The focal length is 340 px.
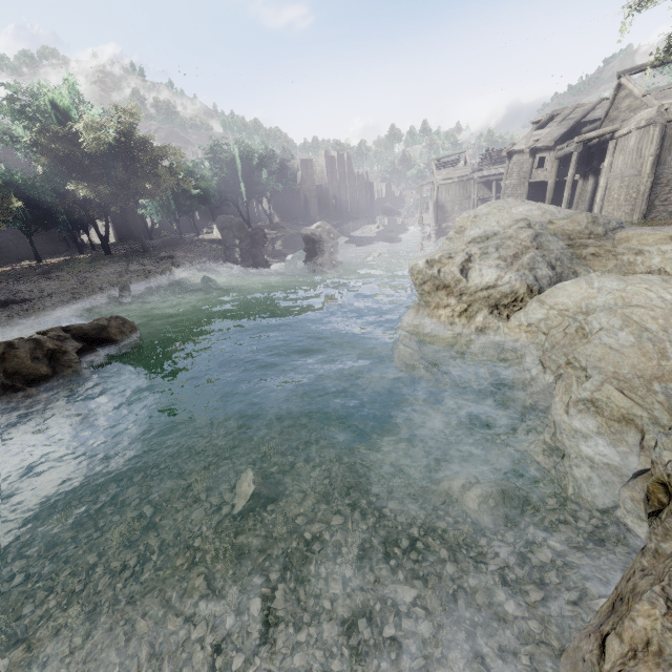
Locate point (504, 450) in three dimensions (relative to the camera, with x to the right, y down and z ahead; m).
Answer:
(3.63, 2.48, 7.25)

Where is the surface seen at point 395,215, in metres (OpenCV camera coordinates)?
(13.40, -27.15, 75.88)

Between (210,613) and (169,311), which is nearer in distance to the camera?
(210,613)

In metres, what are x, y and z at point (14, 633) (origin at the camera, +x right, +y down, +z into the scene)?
(-4.13, 3.82, 4.32)

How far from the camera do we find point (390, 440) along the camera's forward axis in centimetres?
835

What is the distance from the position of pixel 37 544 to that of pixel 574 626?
7.94 m

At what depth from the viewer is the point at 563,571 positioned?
4199 mm

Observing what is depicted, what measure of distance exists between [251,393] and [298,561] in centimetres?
550

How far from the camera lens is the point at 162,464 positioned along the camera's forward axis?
7.13 meters

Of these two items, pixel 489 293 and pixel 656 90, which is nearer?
pixel 489 293

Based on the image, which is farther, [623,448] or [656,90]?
[656,90]

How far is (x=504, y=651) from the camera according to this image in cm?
358

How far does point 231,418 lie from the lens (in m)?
8.52

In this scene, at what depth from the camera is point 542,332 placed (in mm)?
8398

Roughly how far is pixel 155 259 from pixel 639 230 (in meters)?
29.7

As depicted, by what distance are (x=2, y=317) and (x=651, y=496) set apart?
21.9 m

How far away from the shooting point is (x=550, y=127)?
102 ft

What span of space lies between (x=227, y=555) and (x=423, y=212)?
210 feet

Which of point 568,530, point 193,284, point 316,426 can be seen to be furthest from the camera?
point 193,284

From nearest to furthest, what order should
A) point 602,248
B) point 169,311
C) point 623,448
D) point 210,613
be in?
point 210,613
point 623,448
point 602,248
point 169,311

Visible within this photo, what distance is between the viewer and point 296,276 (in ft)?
86.2

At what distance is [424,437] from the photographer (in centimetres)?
834

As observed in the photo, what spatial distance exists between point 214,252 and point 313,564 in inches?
1300
